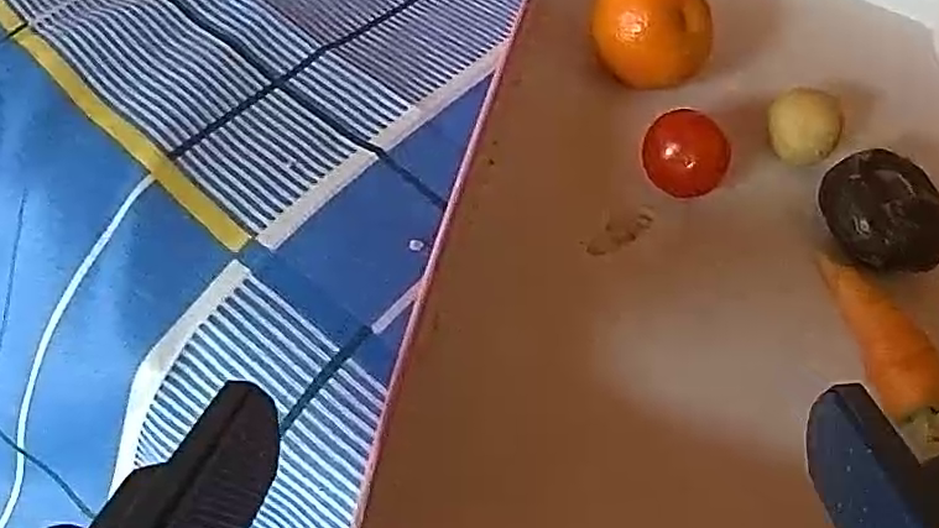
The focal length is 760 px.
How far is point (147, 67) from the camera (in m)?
0.216
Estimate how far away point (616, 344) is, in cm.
18.7
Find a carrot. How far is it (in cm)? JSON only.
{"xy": [907, 374], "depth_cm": 17.8}
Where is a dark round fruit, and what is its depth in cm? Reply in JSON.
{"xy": [880, 205], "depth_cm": 21.0}
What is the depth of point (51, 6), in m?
0.226
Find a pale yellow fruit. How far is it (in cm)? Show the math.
Pixel: (804, 123)
Edges: (805, 88), (805, 165)
Span in the image = 165 - 88 = 77 px
True span ≈ 2.5 cm
Depth = focal length * true span / span in the image = 760 * 2.5 / 77 = 24.7 cm
